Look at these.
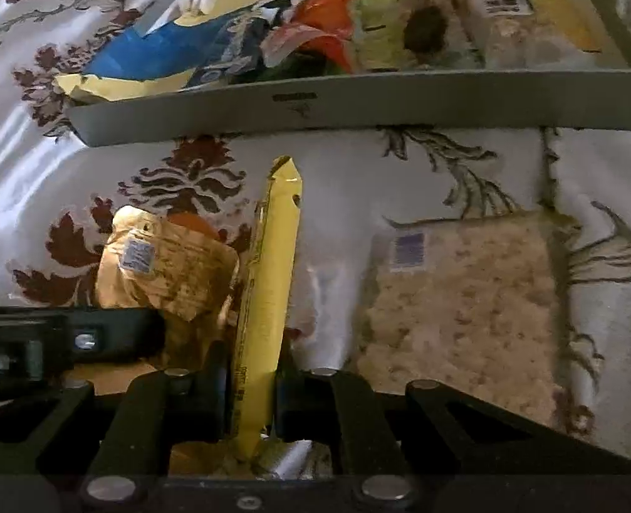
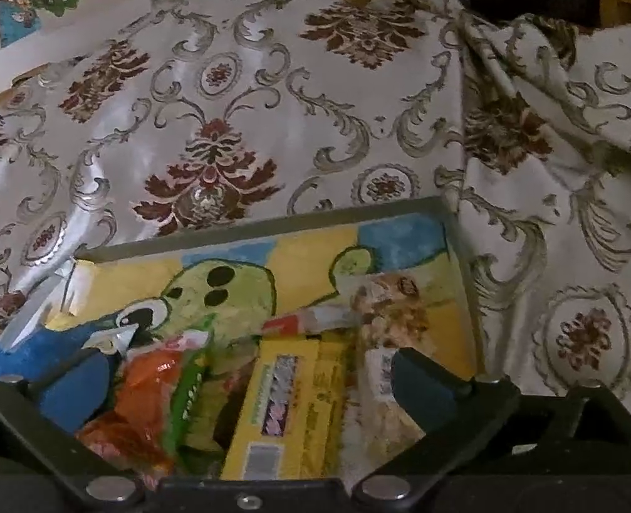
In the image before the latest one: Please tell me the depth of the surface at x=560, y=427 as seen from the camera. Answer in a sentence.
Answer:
It's about 5in away.
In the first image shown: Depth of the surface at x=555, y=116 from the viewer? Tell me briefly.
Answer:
Estimated at 8in.
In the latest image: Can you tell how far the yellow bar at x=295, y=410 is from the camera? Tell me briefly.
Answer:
9in or so.
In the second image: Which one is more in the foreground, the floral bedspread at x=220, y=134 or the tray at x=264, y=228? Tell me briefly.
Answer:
The tray, it seems.
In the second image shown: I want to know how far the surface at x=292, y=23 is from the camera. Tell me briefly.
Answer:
Approximately 24in.
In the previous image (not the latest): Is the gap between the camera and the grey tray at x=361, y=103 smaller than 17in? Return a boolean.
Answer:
true
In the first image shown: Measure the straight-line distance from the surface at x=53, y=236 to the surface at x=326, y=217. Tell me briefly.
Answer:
Around 6in, point to point.
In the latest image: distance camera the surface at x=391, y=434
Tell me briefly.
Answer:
7in or so.
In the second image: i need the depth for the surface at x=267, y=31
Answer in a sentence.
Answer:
I'd estimate 24in.
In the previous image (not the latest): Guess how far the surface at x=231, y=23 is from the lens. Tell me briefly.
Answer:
Roughly 13in from the viewpoint.
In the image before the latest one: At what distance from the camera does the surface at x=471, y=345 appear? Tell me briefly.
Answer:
Roughly 6in.
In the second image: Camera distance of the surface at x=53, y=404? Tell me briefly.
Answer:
Somewhere near 3in.
